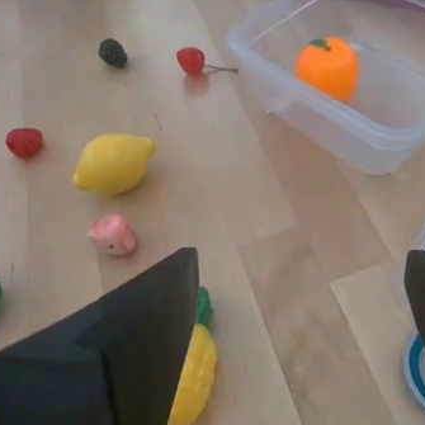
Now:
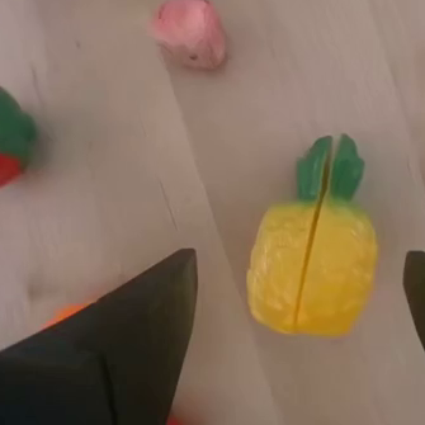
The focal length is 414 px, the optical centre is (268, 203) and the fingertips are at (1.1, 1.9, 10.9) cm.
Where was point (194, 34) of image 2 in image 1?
[111, 232]
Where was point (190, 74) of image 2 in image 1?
[111, 260]
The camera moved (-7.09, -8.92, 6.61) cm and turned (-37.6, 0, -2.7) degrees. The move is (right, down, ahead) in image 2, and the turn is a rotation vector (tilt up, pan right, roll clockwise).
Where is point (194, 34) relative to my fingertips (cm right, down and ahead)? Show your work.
Match in image 1: (111, 232)
Lens distortion: small
Corrected for the turn = (111, 232) rotated by (37.6, 0, 2.7) degrees = (85, -82)
Disparity in y = -82 - 34 = -116 px
Pixels from centre = -82 - 203 = -285 px
Depth = (focal length × move down - pixels from centre × move ahead) / disparity = (414 × (-8.92) - (-285) × 6.61) / (-116) = (-3692.88 - (-1883.85)) / (-116) = -1809.03 / (-116) = 15.6 cm
Right of the camera = (x - centre x) × depth / focal length = (194 - 268) × 15.6 / 414 = -2.8 cm
Down from the camera = (y - centre y) × depth / focal length = (34 - 203) × 15.6 / 414 = -6.4 cm
From the fingertips = (right, down, depth) - fingertips = (-2.8, -6.4, 15.6) - (1.1, 1.9, 10.9) = (-3.9, -8.3, 4.7) cm
Between the fingers? no
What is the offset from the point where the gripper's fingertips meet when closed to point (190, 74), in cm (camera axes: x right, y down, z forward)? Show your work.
Match in image 1: (111, 260)
Lens distortion: small
Corrected for the turn = (111, 260) rotated by (37.6, 0, 2.7) degrees = (92, -43)
Disparity in y = -43 - 74 = -117 px
Pixels from centre = -43 - 203 = -246 px
Depth = (focal length × move down - pixels from centre × move ahead) / disparity = (414 × (-8.92) - (-246) × 6.61) / (-117) = (-3692.88 - (-1626.06)) / (-117) = -2066.82 / (-117) = 17.7 cm
Right of the camera = (x - centre x) × depth / focal length = (190 - 268) × 17.7 / 414 = -3.3 cm
Down from the camera = (y - centre y) × depth / focal length = (74 - 203) × 17.7 / 414 = -5.5 cm
From the fingertips = (right, down, depth) - fingertips = (-3.3, -5.5, 17.7) - (1.1, 1.9, 10.9) = (-4.4, -7.4, 6.8) cm
Between the fingers? no
